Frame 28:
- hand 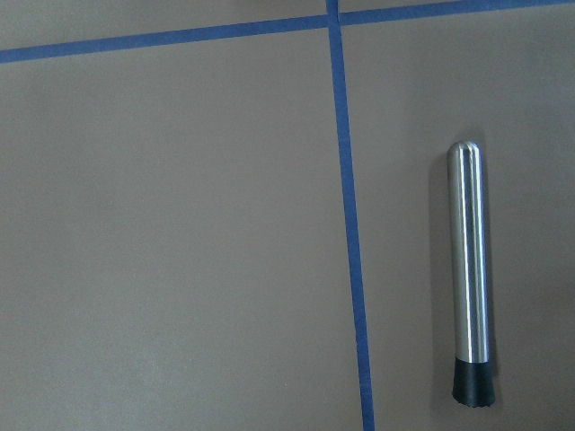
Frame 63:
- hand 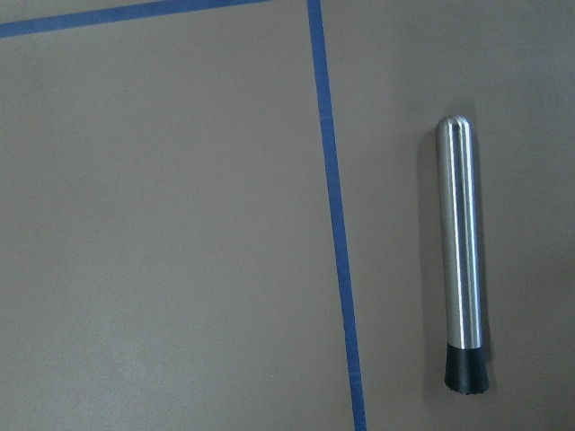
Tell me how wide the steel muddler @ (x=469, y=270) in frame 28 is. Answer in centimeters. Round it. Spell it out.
Three centimetres.
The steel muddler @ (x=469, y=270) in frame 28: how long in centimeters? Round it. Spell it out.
Twenty-one centimetres.
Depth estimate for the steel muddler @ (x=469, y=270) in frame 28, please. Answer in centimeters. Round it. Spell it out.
Thirty-three centimetres.
